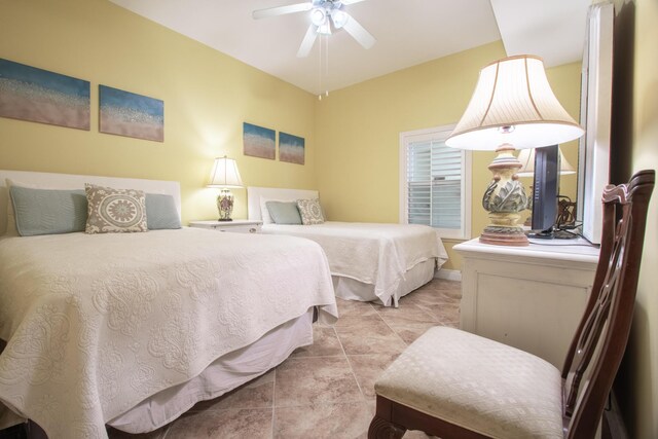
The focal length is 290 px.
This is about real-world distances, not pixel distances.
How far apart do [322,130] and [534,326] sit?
4326 mm

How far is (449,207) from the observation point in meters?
3.72

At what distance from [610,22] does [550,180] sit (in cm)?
64

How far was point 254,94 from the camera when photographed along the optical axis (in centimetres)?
397

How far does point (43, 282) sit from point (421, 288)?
3.16 metres

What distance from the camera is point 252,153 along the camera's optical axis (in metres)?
3.97

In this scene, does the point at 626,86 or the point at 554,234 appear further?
the point at 554,234

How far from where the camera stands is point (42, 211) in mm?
1973

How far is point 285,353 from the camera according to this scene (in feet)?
5.54

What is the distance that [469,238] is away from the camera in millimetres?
3578

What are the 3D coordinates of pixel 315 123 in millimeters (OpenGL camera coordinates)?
(-233, 1607, -4926)

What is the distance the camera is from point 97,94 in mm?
2641

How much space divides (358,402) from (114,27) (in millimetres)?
3655

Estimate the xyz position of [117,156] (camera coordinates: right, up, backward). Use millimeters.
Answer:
(-2012, 597, -2791)

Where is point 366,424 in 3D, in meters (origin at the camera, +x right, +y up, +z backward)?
(0.16, -0.89, -1.28)

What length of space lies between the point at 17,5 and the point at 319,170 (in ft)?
11.7

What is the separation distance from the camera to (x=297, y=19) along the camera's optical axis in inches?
116

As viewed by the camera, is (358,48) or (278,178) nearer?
(358,48)

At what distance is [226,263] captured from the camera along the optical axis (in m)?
1.35

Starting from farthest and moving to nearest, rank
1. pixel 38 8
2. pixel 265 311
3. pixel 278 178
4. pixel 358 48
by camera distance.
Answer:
pixel 278 178 → pixel 358 48 → pixel 38 8 → pixel 265 311

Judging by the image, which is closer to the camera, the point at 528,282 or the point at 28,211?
the point at 528,282

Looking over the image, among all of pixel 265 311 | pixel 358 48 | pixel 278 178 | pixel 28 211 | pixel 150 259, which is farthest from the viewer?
pixel 278 178

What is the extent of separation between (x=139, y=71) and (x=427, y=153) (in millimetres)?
3363
